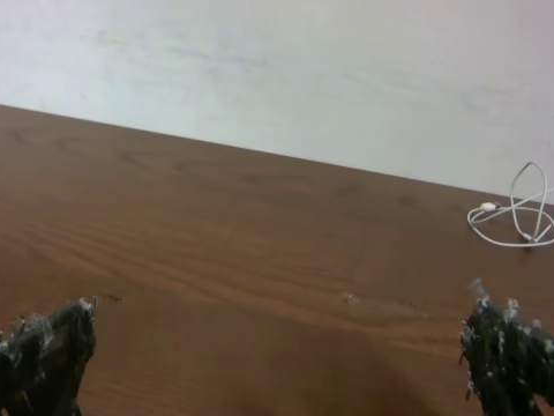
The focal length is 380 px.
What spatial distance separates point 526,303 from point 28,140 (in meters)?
0.704

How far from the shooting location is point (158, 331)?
30.2cm

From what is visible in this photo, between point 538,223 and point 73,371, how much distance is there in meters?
0.593

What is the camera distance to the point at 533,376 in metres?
0.068

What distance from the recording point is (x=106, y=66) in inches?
24.42

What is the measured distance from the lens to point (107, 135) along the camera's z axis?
625 mm

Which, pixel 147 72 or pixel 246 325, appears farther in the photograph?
pixel 147 72

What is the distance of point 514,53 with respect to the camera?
0.500 m

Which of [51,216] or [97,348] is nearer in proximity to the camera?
[97,348]

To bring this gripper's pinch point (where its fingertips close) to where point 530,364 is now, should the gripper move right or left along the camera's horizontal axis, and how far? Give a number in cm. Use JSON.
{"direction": "right", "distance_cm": 4.9}

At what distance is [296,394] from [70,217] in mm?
314

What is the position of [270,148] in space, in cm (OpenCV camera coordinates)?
(-1.1, -10.1, 63.5)

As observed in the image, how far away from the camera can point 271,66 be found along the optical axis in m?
0.568

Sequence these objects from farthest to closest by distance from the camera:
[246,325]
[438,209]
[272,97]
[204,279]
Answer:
1. [272,97]
2. [438,209]
3. [204,279]
4. [246,325]

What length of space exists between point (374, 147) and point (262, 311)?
0.366 metres

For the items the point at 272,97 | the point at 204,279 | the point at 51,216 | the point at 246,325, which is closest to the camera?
the point at 246,325

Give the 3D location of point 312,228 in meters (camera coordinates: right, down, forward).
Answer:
(0.042, 0.024, 0.456)

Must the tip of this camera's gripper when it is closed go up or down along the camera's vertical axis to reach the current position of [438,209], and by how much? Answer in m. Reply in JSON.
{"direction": "up", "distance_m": 0.032}

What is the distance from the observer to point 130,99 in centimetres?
64.1

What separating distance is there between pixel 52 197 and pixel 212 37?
0.323 meters

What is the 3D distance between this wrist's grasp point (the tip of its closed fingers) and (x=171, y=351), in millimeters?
222

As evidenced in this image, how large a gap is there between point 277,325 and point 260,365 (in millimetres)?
43

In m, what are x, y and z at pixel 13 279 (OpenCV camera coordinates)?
(-0.238, 0.064, 0.331)

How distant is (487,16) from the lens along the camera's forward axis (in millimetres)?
485

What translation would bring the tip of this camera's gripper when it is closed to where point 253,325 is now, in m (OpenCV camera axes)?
(-0.018, 0.065, 0.224)

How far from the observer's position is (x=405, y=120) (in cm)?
56.9

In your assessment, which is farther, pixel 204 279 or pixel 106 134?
pixel 106 134
